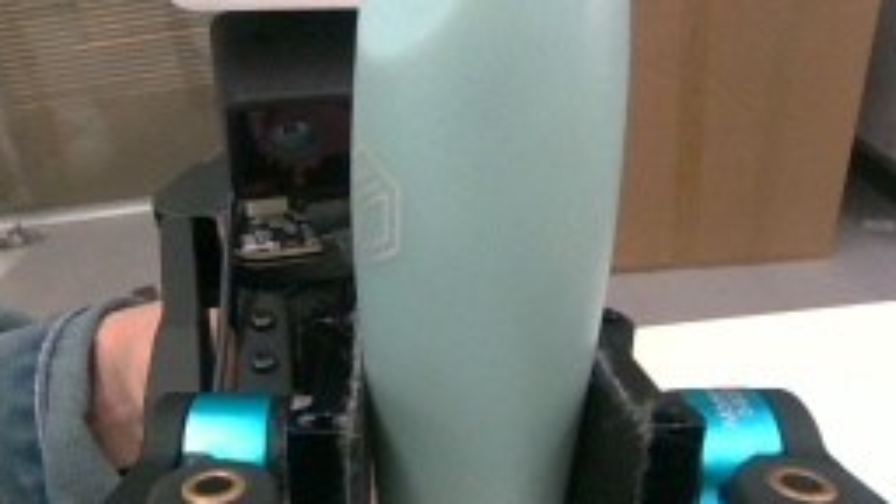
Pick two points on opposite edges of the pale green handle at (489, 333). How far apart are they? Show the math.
Physical span ≈ 2.5 cm
Edges: (362, 330), (593, 337)
Span in the image = √((593 − 362)² + (337 − 330)²) = 231 px
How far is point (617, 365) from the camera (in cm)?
8.4
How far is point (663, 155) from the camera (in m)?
1.699
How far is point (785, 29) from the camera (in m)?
1.543
